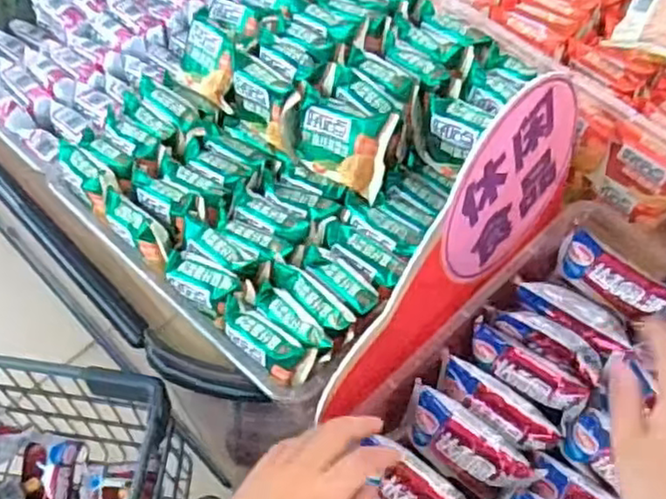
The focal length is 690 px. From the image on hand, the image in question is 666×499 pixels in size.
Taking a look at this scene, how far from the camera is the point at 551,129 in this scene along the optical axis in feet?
1.585

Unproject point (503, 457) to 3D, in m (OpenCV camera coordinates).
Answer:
(0.114, 0.139, 0.451)

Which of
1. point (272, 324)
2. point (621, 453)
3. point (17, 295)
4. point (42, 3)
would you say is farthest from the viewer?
point (17, 295)

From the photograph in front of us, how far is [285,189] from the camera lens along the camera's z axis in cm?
52.1

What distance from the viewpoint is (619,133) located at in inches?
19.64

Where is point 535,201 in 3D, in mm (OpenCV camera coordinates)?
(155, -36, 527)

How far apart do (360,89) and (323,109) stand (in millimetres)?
32

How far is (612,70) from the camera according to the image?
53.0cm

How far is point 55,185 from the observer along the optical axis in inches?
21.74

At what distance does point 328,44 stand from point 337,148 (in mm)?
86

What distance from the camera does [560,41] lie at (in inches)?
20.95

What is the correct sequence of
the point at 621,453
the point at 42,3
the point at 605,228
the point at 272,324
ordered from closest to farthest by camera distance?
the point at 621,453
the point at 272,324
the point at 605,228
the point at 42,3

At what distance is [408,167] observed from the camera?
53.1 centimetres

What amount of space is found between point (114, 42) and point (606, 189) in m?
0.475

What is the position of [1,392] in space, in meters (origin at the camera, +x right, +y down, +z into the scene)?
(-0.362, 0.156, 0.741)

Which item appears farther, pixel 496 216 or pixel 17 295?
pixel 17 295

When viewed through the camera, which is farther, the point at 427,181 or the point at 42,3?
the point at 42,3

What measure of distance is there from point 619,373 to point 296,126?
280 mm

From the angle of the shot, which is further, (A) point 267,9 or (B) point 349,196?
(A) point 267,9

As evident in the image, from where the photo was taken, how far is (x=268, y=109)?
0.517 metres

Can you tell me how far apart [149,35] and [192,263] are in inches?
12.39

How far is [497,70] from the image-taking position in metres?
0.502

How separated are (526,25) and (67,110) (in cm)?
40.8
